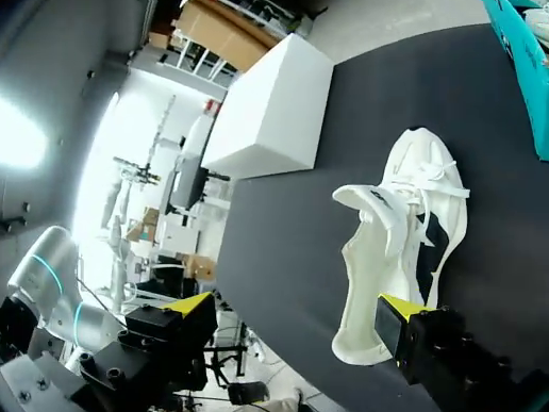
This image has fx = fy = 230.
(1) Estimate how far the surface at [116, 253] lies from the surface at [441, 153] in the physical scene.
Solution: About 68.1 in.
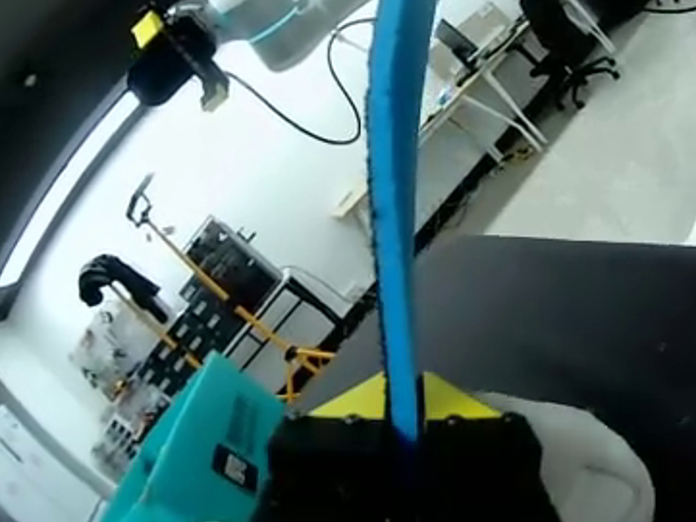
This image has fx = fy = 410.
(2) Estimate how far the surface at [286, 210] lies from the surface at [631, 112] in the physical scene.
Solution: About 100.0 in.
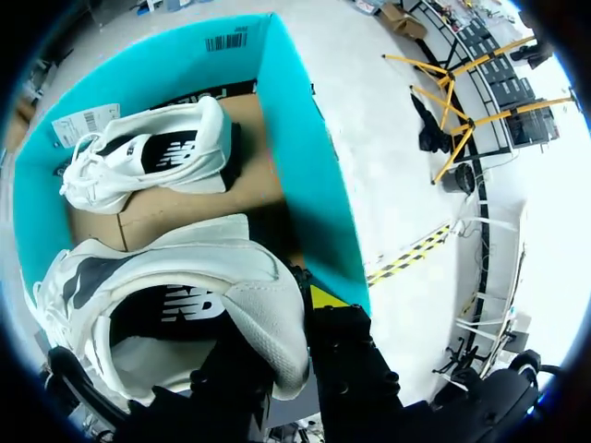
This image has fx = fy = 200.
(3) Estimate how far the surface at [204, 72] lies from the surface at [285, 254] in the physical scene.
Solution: About 10.0 in.
